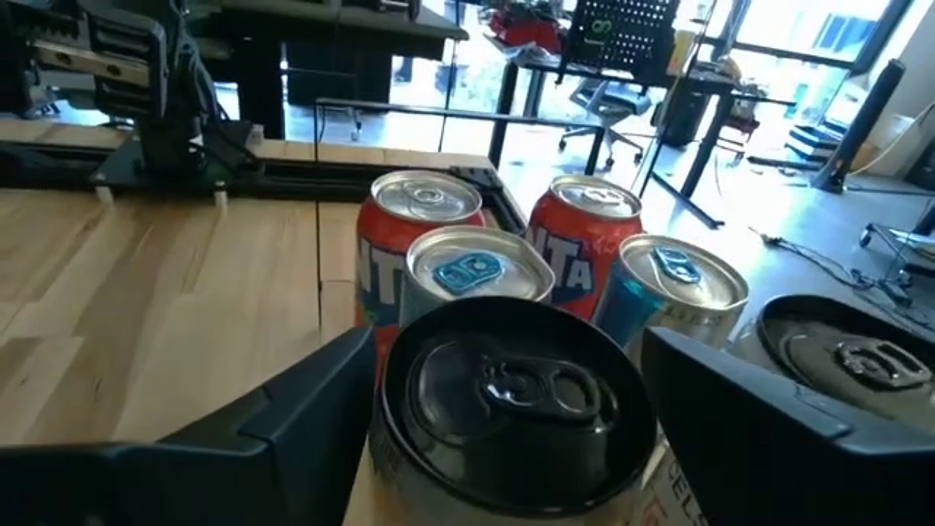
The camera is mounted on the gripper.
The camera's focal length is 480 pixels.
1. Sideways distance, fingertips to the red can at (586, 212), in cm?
4.7 cm right
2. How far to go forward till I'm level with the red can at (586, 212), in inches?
5.9 in
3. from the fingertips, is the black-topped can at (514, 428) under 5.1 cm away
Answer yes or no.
yes
